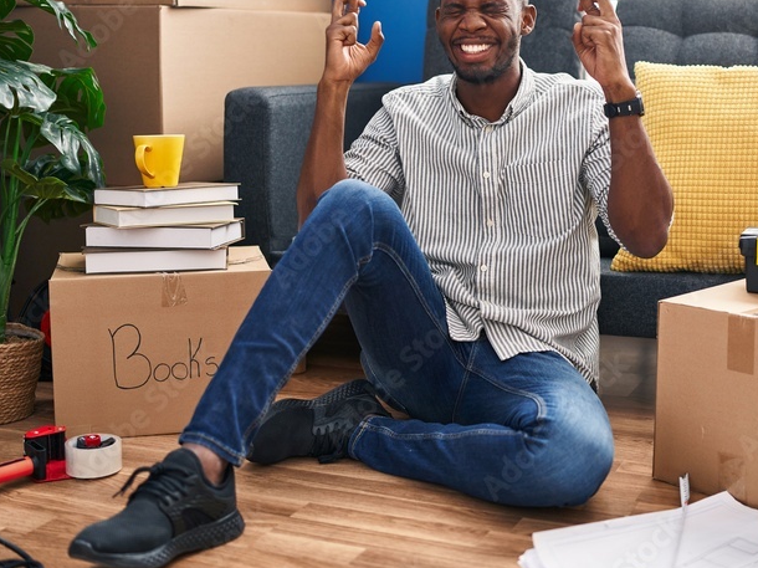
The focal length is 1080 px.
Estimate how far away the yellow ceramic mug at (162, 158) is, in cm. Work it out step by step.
Opposite edges: (158, 134), (158, 188)
Actual size ≈ 10.5 cm
Apparent size = 188 - 134 = 54 px
Depth = focal length × actual size / apparent size = 1080 × 10.5 / 54 = 210.0 cm
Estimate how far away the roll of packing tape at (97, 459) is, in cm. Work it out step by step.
Opposite edges: (65, 456), (122, 456)
Actual size ≈ 9.5 cm
Apparent size = 122 - 65 = 57 px
Depth = focal length × actual size / apparent size = 1080 × 9.5 / 57 = 180.0 cm
